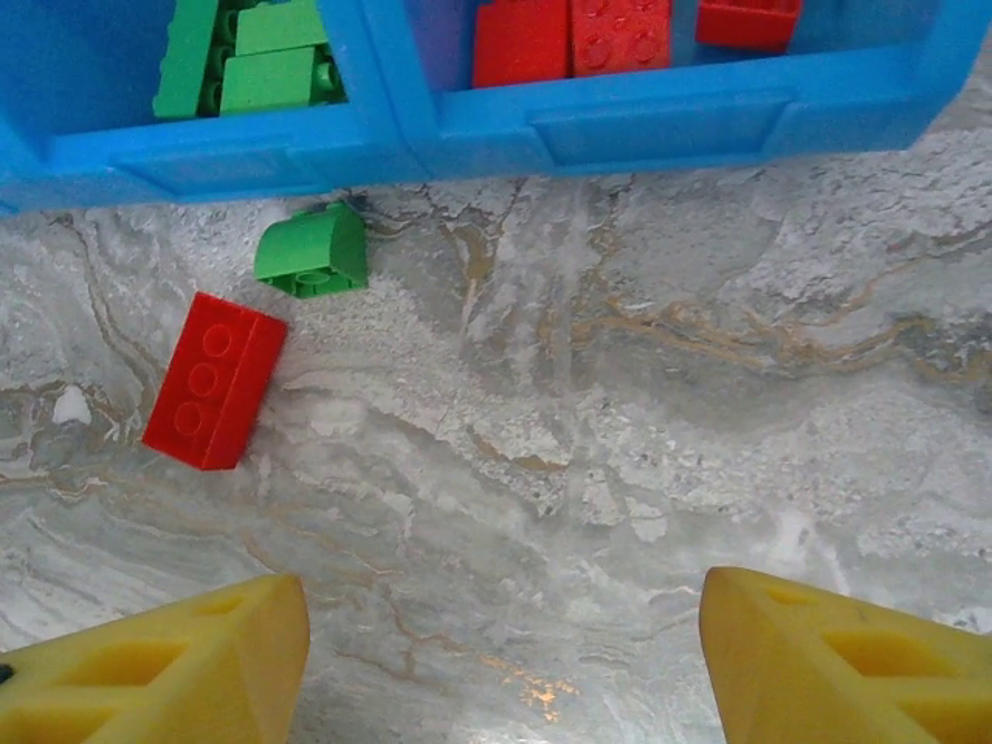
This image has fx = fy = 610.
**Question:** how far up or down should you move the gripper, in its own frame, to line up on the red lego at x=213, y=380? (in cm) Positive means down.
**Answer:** 3.1

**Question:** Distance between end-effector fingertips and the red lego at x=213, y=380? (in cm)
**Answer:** 18.3

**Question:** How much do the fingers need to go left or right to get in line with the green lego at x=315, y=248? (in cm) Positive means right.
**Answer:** -6.7

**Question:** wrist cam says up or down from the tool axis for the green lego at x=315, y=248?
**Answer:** up

